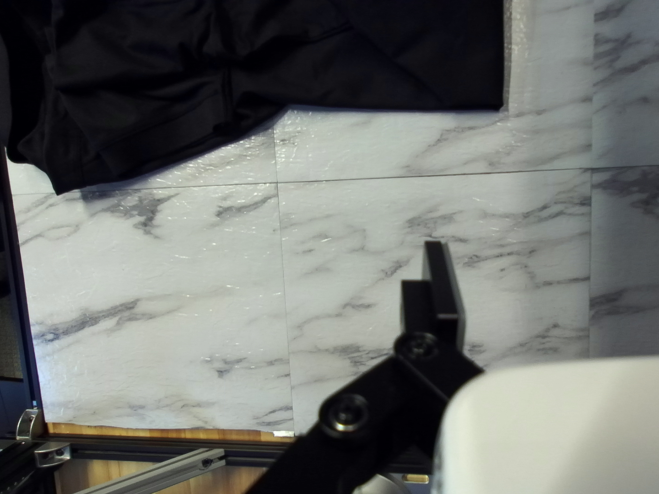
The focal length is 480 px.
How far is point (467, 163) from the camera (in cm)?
46.6
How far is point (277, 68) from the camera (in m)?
0.46
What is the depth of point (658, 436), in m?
0.06
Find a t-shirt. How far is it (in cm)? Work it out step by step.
Location: (227, 72)
Edge pixels: (11, 96), (502, 96)
Apparent span = 502 - 11 = 491 px
Physical span ≈ 48.8 cm
Depth = focal length · physical span / apparent span = 480 · 48.8 / 491 = 47.7 cm
